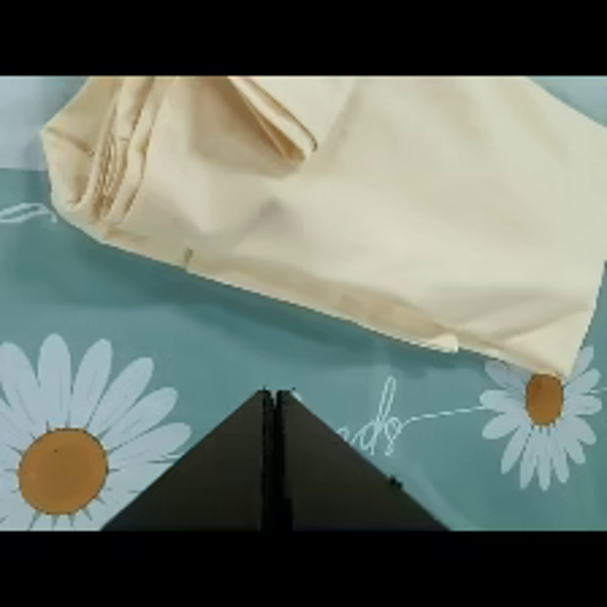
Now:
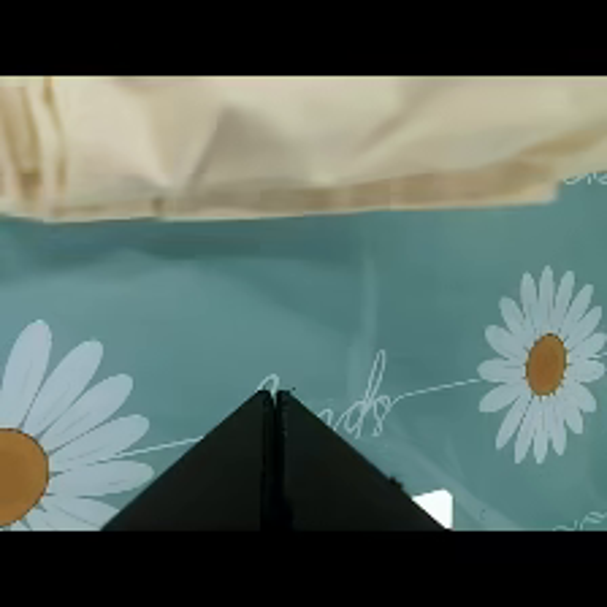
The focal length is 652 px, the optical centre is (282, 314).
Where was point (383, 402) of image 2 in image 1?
[394, 424]
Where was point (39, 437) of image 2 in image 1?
[100, 437]
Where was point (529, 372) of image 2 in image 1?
[529, 404]
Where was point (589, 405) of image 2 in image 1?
[588, 437]
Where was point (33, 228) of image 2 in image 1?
[102, 264]
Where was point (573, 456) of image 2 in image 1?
[576, 486]
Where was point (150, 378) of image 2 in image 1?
[192, 391]
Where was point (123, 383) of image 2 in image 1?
[170, 395]
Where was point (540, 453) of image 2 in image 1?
[544, 481]
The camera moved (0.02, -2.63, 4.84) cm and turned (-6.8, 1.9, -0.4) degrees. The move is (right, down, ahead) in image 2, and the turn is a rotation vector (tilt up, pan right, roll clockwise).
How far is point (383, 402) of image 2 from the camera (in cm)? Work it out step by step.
Same point in image 1: (394, 424)
Lens distortion: small
Without the rotation = (394, 424) rotated by (6.8, -1.9, 0.4) degrees = (370, 346)
Parallax in y = 346 - 402 = -56 px
Pixels from centre = 346 - 314 = 32 px
Depth = (focal length × move down - pixels from centre × move ahead) / parallax = (652 × (-2.63) - 32 × 4.84) / (-56) = (-1714.76 - 154.88) / (-56) = -1869.64 / (-56) = 33.4 cm
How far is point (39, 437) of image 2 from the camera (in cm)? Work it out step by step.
Same point in image 1: (100, 437)
Lens distortion: small
Without the rotation = (100, 437) rotated by (6.8, -1.9, 0.4) degrees = (79, 358)
Parallax in y = 358 - 437 = -79 px
Pixels from centre = 358 - 314 = 44 px
Depth = (focal length × move down - pixels from centre × move ahead) / parallax = (652 × (-2.63) - 44 × 4.84) / (-79) = (-1714.76 - 212.96) / (-79) = -1927.72 / (-79) = 24.4 cm
